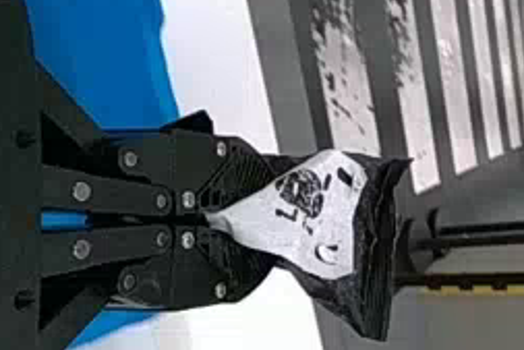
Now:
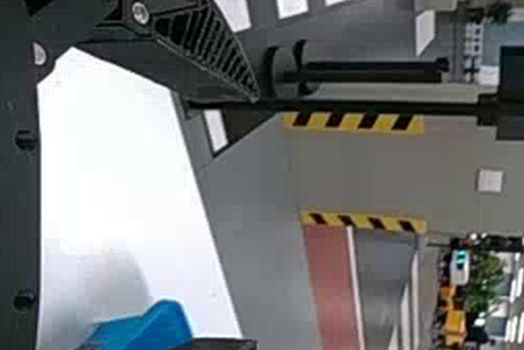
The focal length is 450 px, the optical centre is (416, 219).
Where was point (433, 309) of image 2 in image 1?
out of view
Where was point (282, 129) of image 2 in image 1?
[415, 295]
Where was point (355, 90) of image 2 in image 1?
[488, 253]
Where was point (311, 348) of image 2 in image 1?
out of view
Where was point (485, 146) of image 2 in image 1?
out of view
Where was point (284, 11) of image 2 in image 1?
[419, 186]
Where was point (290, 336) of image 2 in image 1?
out of view
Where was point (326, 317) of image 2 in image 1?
out of view
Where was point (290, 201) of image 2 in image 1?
out of view
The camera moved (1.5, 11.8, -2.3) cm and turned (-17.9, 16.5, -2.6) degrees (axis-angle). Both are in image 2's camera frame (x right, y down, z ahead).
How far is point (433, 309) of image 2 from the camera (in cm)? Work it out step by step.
In image 1: out of view, so can't triangulate
Depth by eye: about 1004.6 cm
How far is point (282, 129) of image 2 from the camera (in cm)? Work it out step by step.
In image 1: (415, 295)
Lens distortion: small
With the camera's turn undone = (415, 295) rotated by (17.9, -16.5, 2.6) degrees = (280, 149)
Shift in y = 149 - 129 = 20 px
Pixels from centre = 149 - 219 = -70 px
Depth = (focal length * move down - pixels from centre * move ahead) / shift = (450 * 11.8 - (-70) * (-2.3)) / 20 = (5310 - 161) / 20 = 5149 / 20 = 257.4 cm
